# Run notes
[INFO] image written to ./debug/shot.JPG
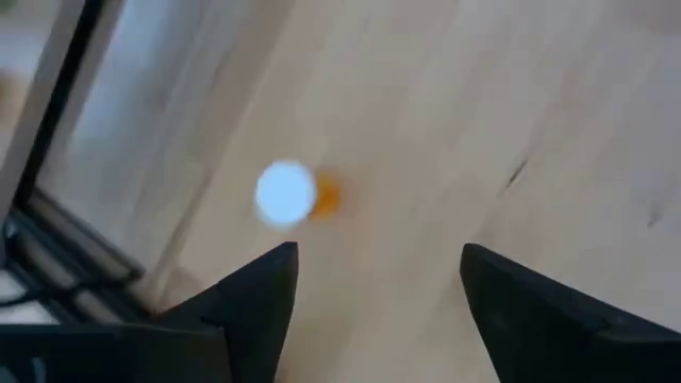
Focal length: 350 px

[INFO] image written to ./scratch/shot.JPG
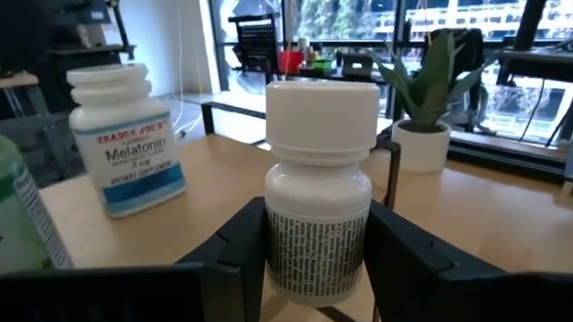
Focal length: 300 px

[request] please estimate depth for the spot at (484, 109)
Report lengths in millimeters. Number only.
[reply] 3089
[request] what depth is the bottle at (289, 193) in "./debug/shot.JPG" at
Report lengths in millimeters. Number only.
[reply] 236
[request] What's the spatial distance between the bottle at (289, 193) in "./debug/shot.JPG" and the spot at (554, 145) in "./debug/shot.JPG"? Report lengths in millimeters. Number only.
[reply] 194
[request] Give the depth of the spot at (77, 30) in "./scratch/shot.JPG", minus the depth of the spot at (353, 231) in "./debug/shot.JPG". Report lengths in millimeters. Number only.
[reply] 2354
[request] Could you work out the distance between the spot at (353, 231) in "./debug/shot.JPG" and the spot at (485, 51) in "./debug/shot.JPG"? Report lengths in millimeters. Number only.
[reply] 175
